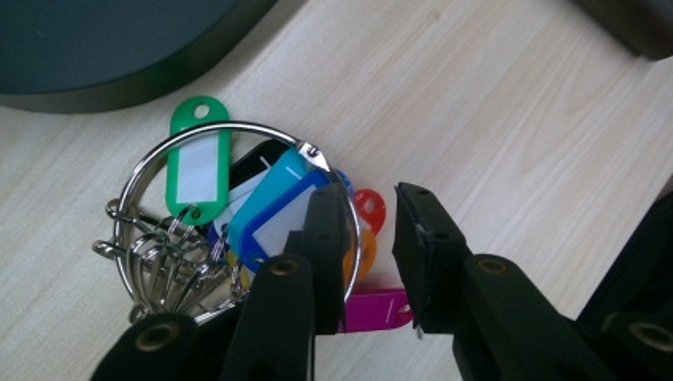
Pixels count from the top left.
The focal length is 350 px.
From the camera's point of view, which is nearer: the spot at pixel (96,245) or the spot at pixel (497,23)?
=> spot at pixel (96,245)
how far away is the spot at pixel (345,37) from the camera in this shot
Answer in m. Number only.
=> 0.142
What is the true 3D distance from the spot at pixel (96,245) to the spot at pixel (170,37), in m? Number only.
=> 0.077
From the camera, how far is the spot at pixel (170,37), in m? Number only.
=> 0.101
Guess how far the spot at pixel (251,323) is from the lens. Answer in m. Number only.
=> 0.052
